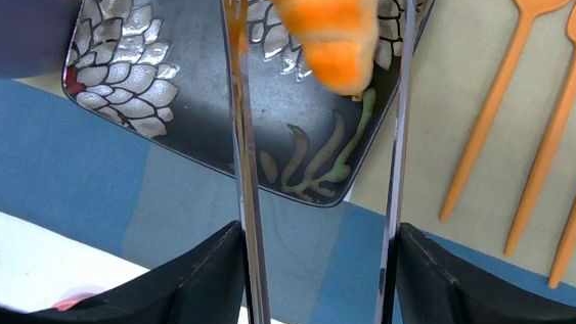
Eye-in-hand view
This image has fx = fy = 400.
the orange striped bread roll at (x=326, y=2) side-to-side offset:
Right: 0.3 cm
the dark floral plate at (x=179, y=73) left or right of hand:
Left
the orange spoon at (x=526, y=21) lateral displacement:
Right: 11.9 cm
